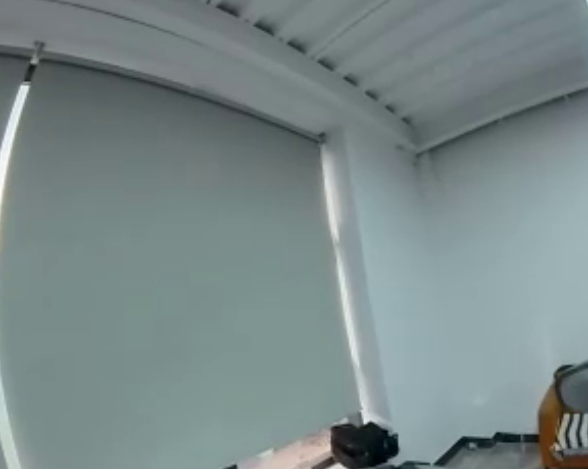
- Quick one: depth of the point at (241, 111)? (in meters)
- It's about 1.98 m away.
- depth from camera for the point at (225, 149)
(in meters)
- The point at (225, 149) sits about 1.82 m away.
- How far does the point at (319, 264) lie from the point of view of this shot? (in meters)
- It's about 1.94 m away.
- Calculate the distance from the point at (258, 233) to the point at (319, 264). (in meters)
- Best guess: 0.44 m.
